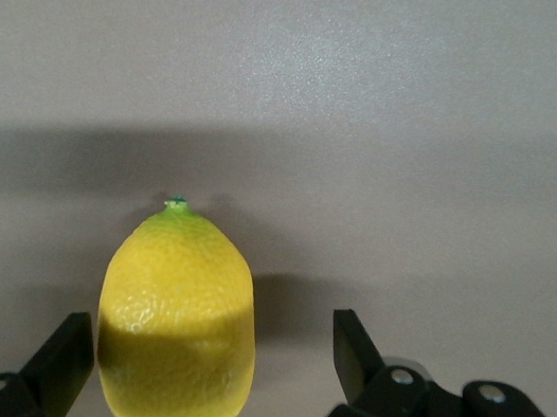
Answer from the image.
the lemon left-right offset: 10 mm left
